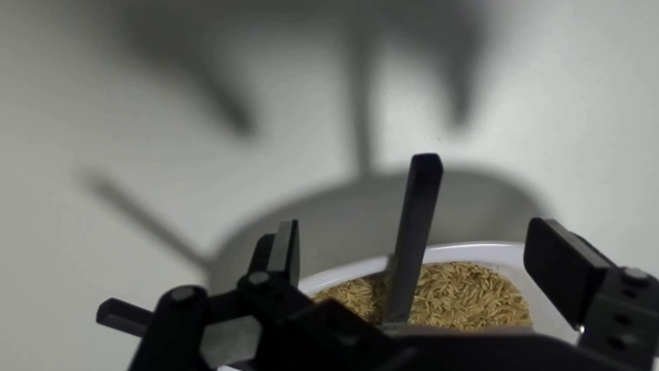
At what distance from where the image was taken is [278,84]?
0.577 ft

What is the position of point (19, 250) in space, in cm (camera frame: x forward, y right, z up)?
(22.6, -16.7, -3.5)

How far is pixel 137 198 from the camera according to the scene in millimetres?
207

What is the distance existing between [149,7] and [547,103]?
168 mm

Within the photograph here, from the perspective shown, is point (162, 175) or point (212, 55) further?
point (162, 175)

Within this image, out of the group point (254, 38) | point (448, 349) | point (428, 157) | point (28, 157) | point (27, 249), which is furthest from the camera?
point (27, 249)

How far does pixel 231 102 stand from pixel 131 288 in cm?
13.6

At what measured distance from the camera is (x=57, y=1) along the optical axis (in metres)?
0.15

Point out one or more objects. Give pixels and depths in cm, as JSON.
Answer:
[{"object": "fork handle", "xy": [414, 229], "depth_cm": 15.3}, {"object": "white dish", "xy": [483, 252], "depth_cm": 18.7}]

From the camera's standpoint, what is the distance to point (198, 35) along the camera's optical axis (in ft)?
0.54

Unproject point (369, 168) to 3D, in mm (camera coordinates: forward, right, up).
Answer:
(200, 19, 8)

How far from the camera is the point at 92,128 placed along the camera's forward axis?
0.606 feet

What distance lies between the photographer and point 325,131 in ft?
0.62

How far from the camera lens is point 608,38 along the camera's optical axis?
0.554 feet

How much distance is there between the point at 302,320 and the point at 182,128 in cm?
12.5

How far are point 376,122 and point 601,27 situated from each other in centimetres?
9.6

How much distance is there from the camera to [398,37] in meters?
0.17

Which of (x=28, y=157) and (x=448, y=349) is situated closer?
(x=448, y=349)
